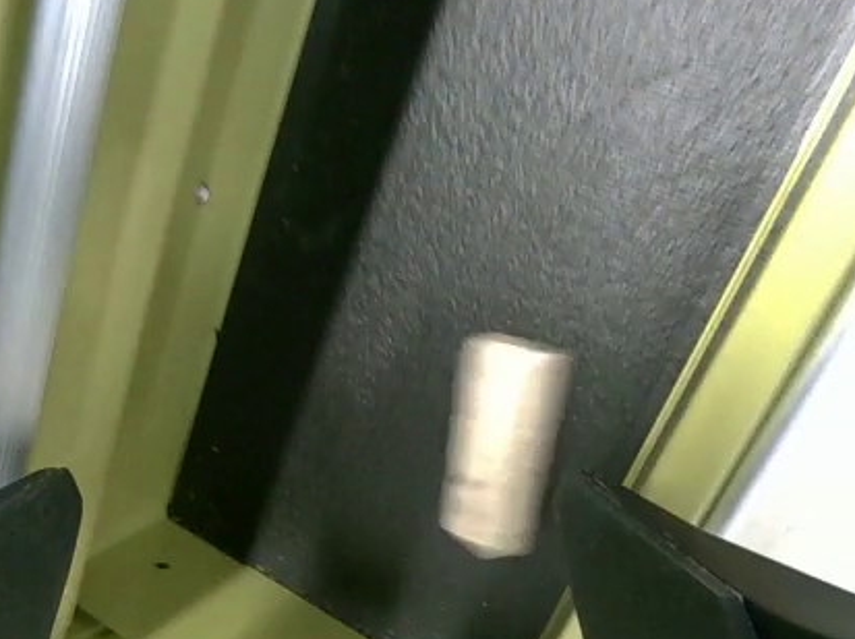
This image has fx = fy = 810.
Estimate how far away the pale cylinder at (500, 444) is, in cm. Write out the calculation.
Actual size ≈ 6.7 cm
Endpoints: (480, 558), (520, 338)
Apparent size = √((520 - 480)² + (558 - 338)²) = 224 px
Depth = focal length · actual size / apparent size = 810 · 6.7 / 224 = 24.2 cm
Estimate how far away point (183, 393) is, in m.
0.255
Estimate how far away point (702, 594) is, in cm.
9.0
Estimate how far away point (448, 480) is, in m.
0.243
